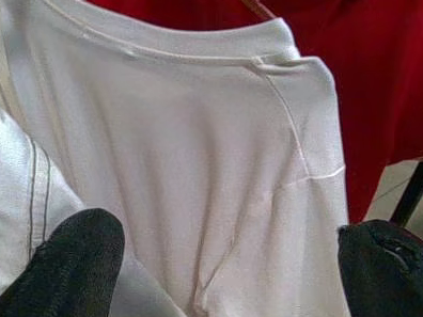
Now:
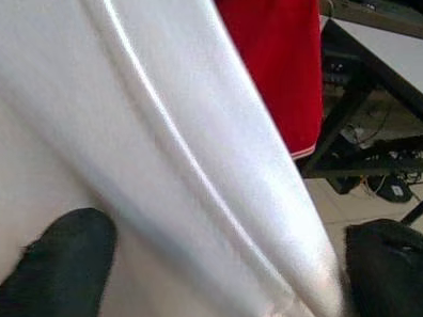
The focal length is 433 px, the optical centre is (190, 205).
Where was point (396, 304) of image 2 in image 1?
on the gripper
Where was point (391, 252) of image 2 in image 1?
on the gripper
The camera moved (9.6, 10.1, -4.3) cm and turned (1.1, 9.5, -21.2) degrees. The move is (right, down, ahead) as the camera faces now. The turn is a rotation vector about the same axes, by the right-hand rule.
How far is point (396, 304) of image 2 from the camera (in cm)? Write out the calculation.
Same point in image 1: it moves with the camera, so can't triangulate
Estimated depth ~ 7.4 cm
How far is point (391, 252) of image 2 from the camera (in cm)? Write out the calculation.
Same point in image 1: it moves with the camera, so can't triangulate
Estimated depth ~ 7.8 cm
